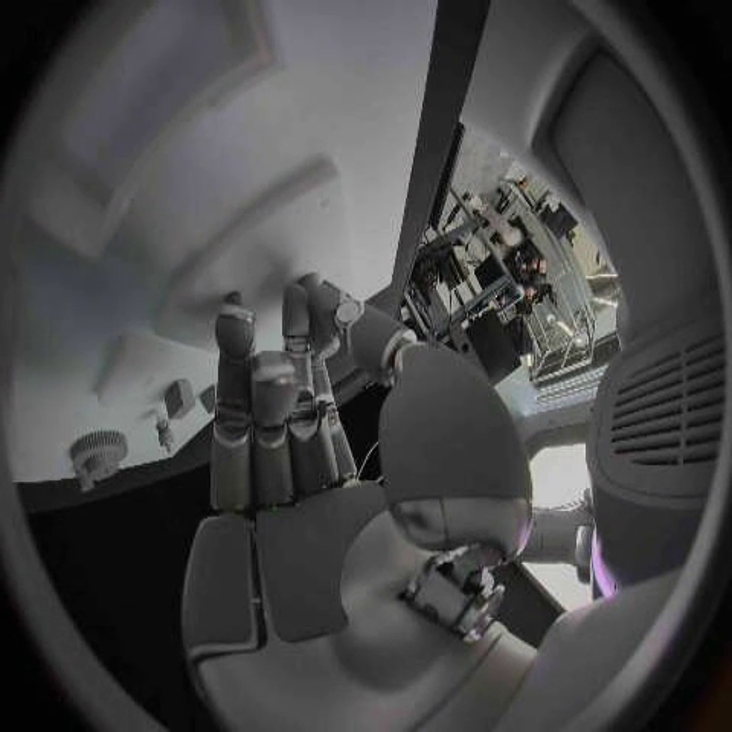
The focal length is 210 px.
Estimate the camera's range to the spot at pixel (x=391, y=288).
25.1cm

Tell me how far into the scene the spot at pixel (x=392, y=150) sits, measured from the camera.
8.1cm

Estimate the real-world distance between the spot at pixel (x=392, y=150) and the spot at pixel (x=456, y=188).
209.8cm

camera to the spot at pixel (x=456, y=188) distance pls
152.5cm

